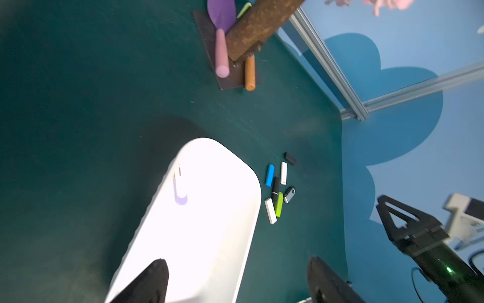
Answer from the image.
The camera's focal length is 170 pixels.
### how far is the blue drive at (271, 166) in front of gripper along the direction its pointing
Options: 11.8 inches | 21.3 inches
11.8 inches

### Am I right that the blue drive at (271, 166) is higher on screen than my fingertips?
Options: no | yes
yes

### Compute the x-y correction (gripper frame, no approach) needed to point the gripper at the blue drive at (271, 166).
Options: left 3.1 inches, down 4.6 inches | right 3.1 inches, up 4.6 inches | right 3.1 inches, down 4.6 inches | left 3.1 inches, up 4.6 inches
right 3.1 inches, down 4.6 inches

